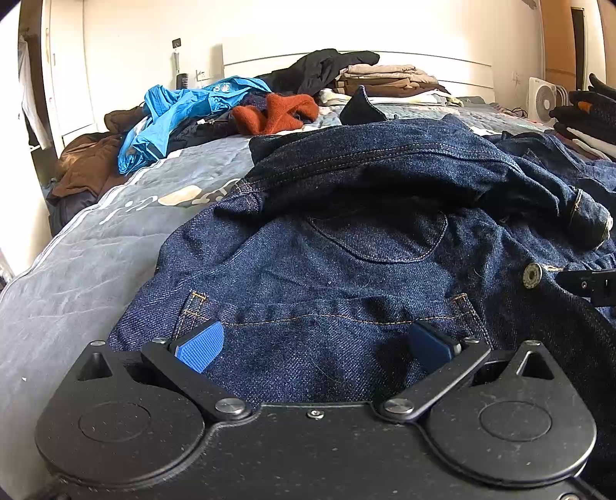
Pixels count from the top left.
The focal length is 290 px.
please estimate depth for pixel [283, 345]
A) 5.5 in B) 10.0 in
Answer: A) 5.5 in
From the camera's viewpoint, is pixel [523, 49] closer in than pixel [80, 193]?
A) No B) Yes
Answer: A) No
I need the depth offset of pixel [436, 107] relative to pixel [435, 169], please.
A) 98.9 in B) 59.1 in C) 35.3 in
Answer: C) 35.3 in
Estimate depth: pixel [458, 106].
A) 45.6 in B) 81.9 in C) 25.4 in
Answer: A) 45.6 in
